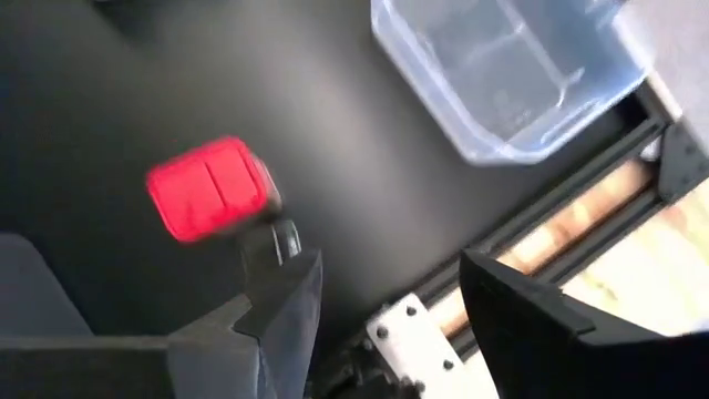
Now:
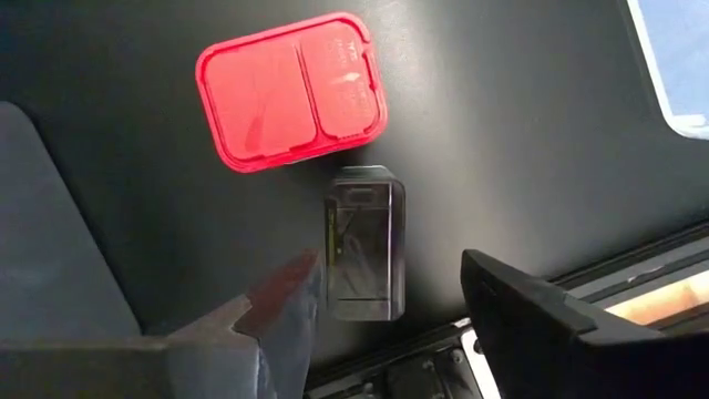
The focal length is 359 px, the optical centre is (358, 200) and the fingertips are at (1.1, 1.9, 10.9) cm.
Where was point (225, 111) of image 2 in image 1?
[168, 204]
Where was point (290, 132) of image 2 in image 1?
[208, 209]
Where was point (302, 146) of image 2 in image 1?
[217, 217]
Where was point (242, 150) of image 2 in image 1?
[182, 227]
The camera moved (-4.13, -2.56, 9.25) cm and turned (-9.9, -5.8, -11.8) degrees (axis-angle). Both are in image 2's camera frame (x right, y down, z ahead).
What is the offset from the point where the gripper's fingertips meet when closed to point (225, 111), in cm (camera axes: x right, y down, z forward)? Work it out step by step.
Match in image 1: (168, 204)
Lens distortion: small, but there's too little parallax to triangulate reliably
Depth by eye ~ 12.9 cm
Right of the camera = (x - centre x) * depth / focal length = (225 - 358) * 12.9 / 359 = -4.8 cm
Down from the camera = (y - centre y) * depth / focal length = (111 - 200) * 12.9 / 359 = -3.2 cm
Offset = (right, down, depth) - fingertips = (-4.8, -3.2, 12.9) - (1.1, 1.9, 10.9) = (-5.9, -5.1, 2.0) cm
Would closing now pinch that exact spot? no
